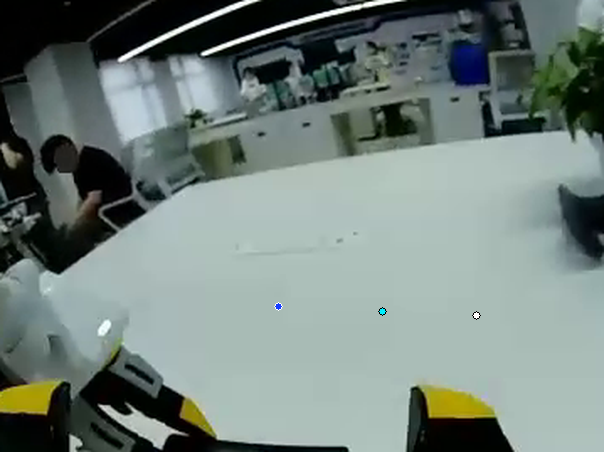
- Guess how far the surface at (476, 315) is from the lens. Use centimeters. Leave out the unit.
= 35.6
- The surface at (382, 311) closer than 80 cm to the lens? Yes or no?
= Yes
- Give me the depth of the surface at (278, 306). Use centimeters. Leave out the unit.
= 46.3
